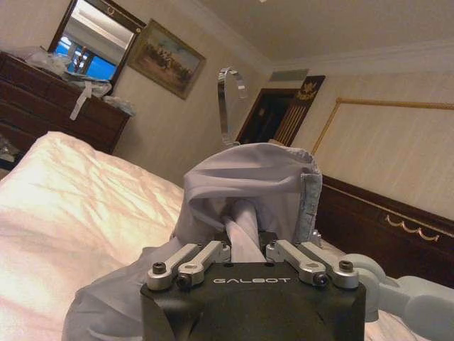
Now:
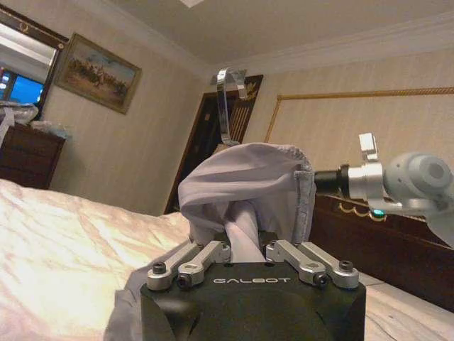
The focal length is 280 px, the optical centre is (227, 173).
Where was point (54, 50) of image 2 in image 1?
[131, 34]
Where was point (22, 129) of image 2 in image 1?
[96, 102]
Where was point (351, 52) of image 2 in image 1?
[426, 60]
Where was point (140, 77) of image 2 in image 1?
[203, 66]
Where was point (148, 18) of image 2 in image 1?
[220, 10]
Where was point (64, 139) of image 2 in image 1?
[129, 115]
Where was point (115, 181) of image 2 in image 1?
[167, 161]
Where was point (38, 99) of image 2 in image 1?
[111, 78]
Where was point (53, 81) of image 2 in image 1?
[127, 62]
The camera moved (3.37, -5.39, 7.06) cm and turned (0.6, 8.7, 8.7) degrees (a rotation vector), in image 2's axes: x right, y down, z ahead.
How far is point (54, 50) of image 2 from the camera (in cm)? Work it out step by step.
Same point in image 1: (131, 34)
Lens distortion: small
Without the rotation = (131, 34) rotated by (-0.6, -8.7, -8.7) degrees = (59, 48)
Disparity in x = 59 − 54 = 5 px, too small to triangulate
Depth ≈ 292.6 cm
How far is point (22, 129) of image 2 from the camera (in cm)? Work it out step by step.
Same point in image 1: (96, 102)
Lens distortion: small
Without the rotation = (96, 102) rotated by (-0.6, -8.7, -8.7) degrees = (30, 125)
Disparity in x = 30 − 22 = 8 px, too small to triangulate
Depth ≈ 251.7 cm
